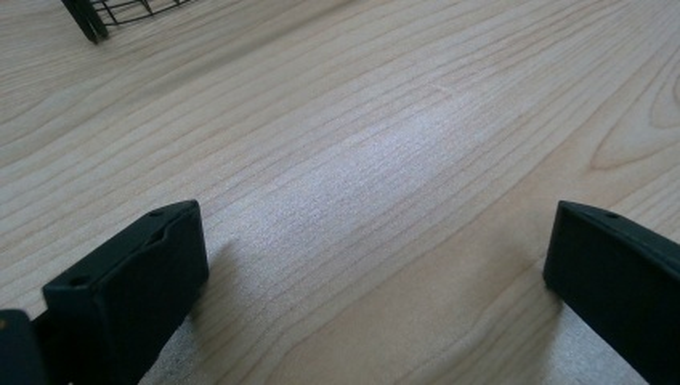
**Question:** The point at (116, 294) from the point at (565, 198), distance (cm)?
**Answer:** 12.3 centimeters

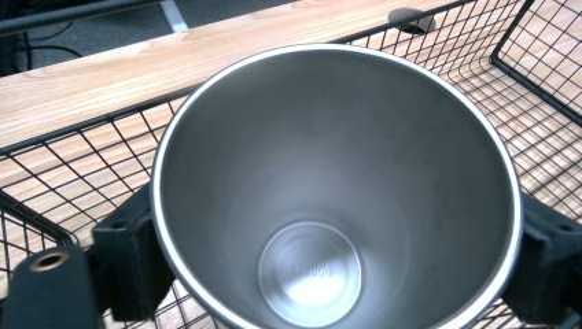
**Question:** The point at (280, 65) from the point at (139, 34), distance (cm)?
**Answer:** 157.9 centimeters

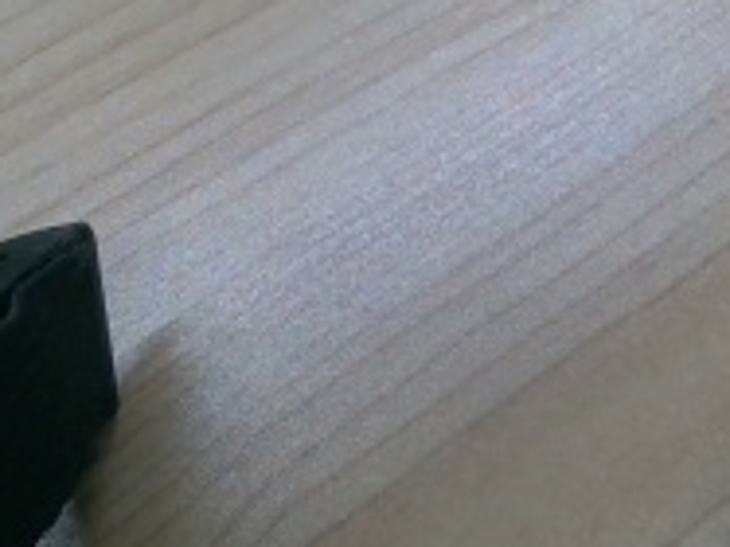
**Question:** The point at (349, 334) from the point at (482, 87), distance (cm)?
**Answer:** 4.0 centimeters

